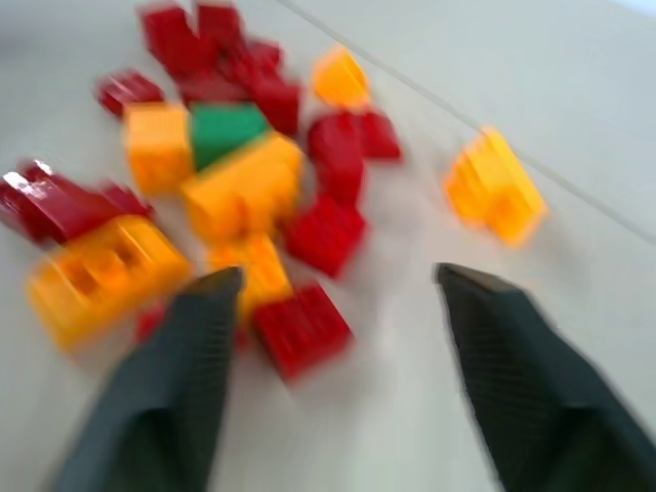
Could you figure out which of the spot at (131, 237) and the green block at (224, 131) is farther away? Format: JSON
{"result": "green block at (224, 131)"}

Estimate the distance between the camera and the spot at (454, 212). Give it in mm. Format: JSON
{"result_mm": 243}

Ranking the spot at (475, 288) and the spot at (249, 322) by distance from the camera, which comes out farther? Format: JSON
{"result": "spot at (249, 322)"}

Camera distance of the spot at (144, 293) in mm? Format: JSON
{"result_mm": 174}

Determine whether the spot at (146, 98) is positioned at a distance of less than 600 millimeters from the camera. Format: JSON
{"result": true}

